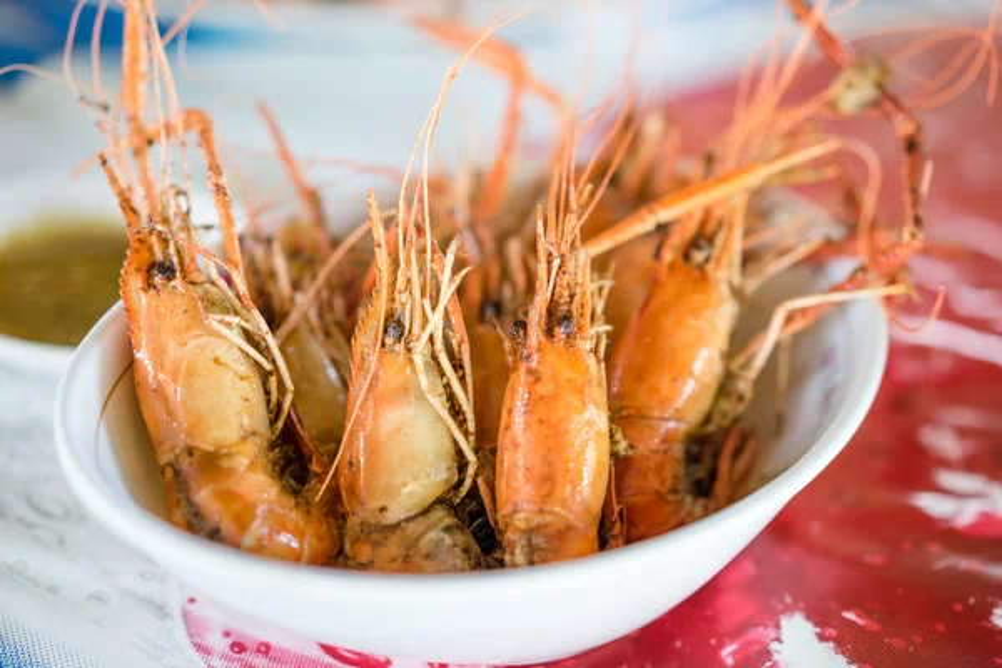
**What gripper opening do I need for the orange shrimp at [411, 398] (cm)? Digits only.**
2.6

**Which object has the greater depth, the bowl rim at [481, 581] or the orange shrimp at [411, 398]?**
orange shrimp

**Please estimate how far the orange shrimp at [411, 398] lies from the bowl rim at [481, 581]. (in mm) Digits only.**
64

